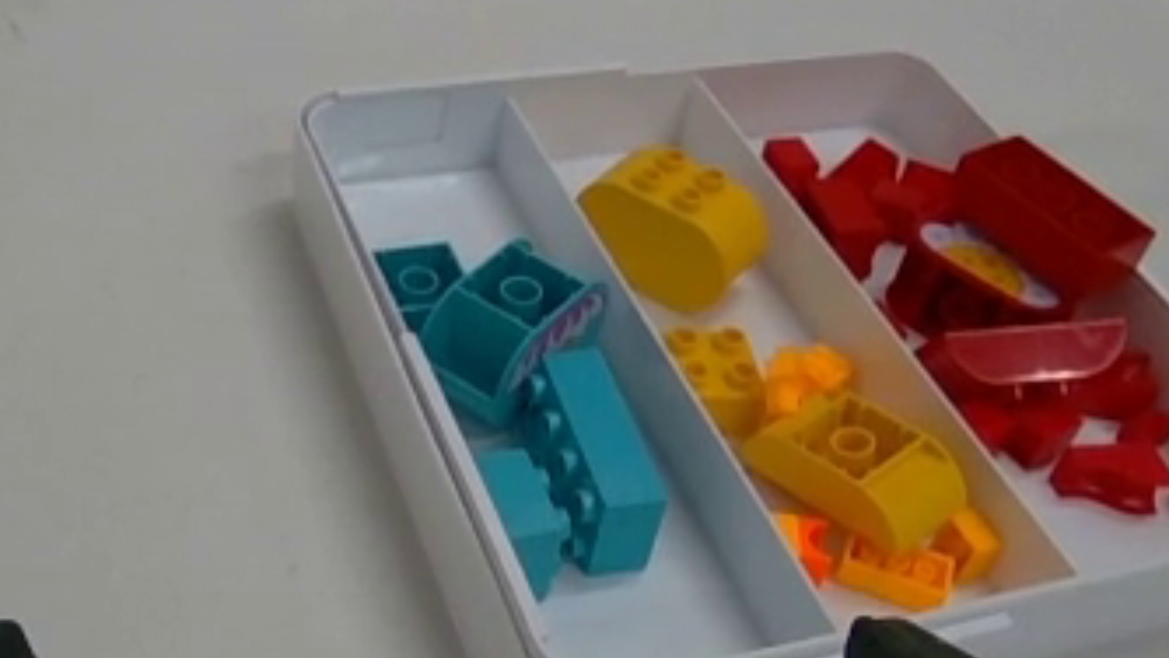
(1) how long is the glossy red lego at 1037,208 actually, not in the image
[A] 13.5 centimeters [B] 6.7 centimeters [C] 3.3 centimeters [D] 27.4 centimeters
Solution: [B]
